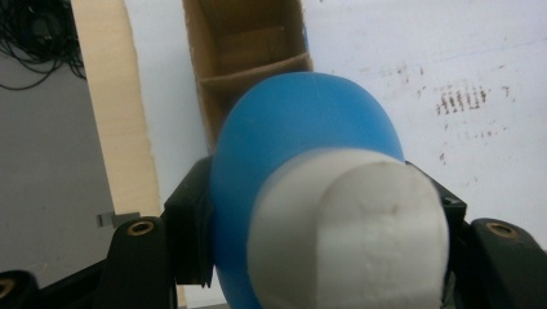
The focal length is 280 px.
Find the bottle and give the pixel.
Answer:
(290, 129)

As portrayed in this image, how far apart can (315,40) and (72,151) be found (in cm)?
110.6

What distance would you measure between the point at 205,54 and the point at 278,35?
0.457 feet

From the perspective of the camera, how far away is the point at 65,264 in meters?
1.113

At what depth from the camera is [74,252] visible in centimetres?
111.0

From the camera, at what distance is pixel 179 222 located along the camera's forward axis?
0.075 metres

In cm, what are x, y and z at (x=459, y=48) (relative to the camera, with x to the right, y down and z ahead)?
(26.4, -15.2, 39.4)

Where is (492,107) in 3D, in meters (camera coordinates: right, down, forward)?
(0.312, -0.068, 0.397)

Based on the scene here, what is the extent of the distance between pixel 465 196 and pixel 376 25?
279 mm

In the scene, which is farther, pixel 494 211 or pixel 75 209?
pixel 75 209

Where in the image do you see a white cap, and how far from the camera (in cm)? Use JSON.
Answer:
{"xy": [348, 232], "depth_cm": 5.5}

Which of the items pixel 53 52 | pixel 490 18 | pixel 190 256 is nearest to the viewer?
pixel 190 256

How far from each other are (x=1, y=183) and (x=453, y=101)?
152.0 cm

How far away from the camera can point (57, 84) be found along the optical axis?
1084mm

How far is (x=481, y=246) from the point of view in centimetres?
6.6

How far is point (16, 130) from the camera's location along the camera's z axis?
1.093 metres

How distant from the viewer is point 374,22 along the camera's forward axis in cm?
39.4

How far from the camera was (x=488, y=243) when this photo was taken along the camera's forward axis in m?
0.066

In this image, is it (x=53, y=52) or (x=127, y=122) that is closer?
(x=127, y=122)
